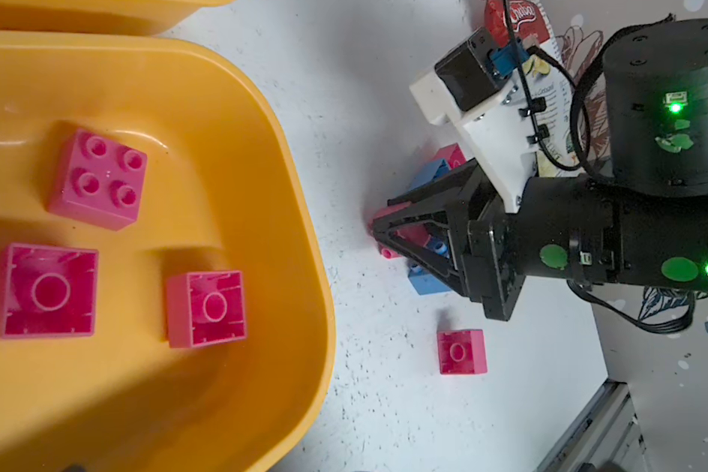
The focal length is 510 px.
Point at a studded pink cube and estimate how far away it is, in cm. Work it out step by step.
Location: (98, 169)
Edge pixels: (89, 222), (111, 139)
Apparent size = sqrt((111 - 89)^2 + (222 - 139)^2) = 86 px
True size ≈ 3.5 cm
Depth = focal length * true size / apparent size = 510 * 3.5 / 86 = 20.8 cm
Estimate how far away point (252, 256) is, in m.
0.26
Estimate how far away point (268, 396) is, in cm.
23.4
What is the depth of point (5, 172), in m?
0.21
